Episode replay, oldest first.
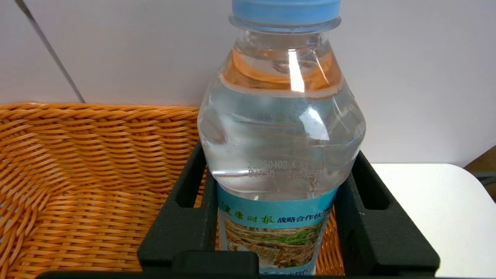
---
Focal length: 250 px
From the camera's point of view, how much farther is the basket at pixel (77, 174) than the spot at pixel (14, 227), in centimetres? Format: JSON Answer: {"estimate_cm": 3.2}
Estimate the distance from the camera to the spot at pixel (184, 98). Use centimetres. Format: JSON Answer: {"estimate_cm": 19.9}
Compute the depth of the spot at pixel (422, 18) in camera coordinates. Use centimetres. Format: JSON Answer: {"estimate_cm": 15.8}
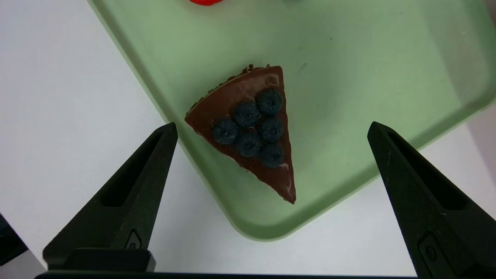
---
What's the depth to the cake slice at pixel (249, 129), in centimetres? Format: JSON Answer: {"estimate_cm": 16.4}
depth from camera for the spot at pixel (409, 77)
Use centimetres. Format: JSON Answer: {"estimate_cm": 21.3}
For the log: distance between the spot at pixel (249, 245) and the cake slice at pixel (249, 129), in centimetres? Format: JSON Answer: {"estimate_cm": 10.1}
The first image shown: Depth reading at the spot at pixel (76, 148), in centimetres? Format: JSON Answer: {"estimate_cm": 20.8}
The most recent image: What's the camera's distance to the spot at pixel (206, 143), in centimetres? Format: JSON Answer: {"estimate_cm": 19.5}
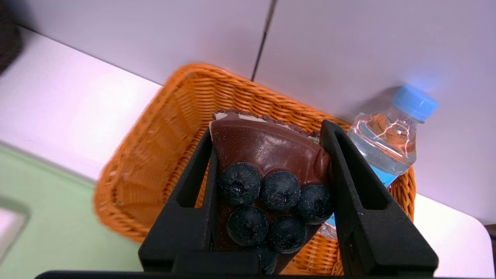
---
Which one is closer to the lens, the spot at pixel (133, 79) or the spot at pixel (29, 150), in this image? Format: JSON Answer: {"estimate": "spot at pixel (29, 150)"}
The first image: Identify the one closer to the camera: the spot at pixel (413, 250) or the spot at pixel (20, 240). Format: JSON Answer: {"estimate": "spot at pixel (413, 250)"}
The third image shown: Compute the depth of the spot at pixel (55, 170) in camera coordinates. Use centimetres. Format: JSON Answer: {"estimate_cm": 28.1}
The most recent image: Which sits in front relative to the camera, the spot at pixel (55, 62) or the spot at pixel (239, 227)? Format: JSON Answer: {"estimate": "spot at pixel (239, 227)"}
